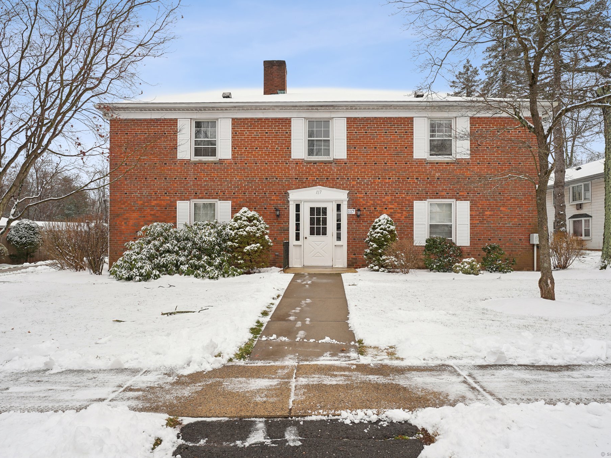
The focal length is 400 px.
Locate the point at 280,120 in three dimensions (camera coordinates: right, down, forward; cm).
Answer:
(-85, -376, 1400)

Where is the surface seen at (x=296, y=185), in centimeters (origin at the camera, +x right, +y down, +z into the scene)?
(-29, -149, 1391)

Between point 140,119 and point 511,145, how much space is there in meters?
12.7

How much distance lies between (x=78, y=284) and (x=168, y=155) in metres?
5.37

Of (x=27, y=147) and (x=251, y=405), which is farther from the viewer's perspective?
(x=27, y=147)

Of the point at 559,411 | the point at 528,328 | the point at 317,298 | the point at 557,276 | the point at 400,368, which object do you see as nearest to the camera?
the point at 559,411

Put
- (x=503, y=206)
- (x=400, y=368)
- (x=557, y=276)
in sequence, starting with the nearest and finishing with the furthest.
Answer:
(x=400, y=368) < (x=557, y=276) < (x=503, y=206)

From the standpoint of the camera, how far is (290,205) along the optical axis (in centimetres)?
1383

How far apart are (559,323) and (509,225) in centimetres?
834

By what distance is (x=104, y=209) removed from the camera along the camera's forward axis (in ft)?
50.7

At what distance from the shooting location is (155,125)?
1414 centimetres

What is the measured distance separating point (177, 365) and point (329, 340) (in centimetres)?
200

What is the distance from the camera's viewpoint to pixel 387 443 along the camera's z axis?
288 cm

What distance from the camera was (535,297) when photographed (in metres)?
7.74

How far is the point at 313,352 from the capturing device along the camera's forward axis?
5.03 metres

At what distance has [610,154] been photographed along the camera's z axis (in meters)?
12.7

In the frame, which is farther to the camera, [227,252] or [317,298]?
[227,252]

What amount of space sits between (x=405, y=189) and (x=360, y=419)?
11.3 metres

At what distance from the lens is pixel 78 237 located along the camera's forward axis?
42.5 ft

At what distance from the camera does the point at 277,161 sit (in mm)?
13998

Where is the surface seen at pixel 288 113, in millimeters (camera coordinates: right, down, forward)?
(-590, -3976, 13935)

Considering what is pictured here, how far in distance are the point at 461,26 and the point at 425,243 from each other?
7.13 m

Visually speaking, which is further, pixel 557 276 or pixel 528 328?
pixel 557 276
